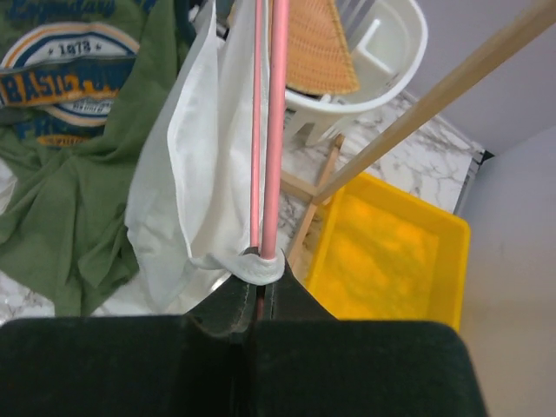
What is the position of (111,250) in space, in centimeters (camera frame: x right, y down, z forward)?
(-20.8, 5.0, 41.8)

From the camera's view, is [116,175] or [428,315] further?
[428,315]

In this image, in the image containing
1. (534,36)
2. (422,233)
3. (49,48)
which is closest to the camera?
(534,36)

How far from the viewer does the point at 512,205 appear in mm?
605

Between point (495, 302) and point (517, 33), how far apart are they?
17.00 inches

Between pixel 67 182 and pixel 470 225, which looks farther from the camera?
pixel 470 225

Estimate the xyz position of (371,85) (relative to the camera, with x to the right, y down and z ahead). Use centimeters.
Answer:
(15.6, -21.4, 58.2)

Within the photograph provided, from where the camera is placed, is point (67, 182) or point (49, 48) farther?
point (67, 182)

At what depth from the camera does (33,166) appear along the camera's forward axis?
41.1 centimetres

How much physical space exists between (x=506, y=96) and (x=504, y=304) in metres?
0.387

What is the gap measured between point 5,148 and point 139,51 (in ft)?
0.637

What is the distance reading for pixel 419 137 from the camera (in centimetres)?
68.6

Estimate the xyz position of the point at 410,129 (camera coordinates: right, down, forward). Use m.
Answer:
(0.122, -0.076, 0.319)

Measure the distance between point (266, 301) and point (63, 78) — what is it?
42.8 centimetres

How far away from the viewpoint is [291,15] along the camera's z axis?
0.564 meters

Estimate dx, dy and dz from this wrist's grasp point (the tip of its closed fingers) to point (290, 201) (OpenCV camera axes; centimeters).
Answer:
(2.3, -3.3, 40.8)

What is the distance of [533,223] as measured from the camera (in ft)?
1.773

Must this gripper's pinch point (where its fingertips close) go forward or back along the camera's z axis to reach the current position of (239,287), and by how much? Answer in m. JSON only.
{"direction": "back", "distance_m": 0.051}

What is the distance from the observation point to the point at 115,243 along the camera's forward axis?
419 millimetres

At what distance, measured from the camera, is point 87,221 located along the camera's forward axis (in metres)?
0.419

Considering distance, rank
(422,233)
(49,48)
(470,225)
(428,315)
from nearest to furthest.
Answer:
(49,48) → (428,315) → (422,233) → (470,225)

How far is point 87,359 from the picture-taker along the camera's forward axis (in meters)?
0.032

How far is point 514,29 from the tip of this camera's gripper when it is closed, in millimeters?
222

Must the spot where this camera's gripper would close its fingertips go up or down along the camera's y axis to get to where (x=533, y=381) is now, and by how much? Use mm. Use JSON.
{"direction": "down", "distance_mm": 186}

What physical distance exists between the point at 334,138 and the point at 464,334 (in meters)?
0.385

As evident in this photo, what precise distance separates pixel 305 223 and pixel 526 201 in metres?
0.391

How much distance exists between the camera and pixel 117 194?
43.3 centimetres
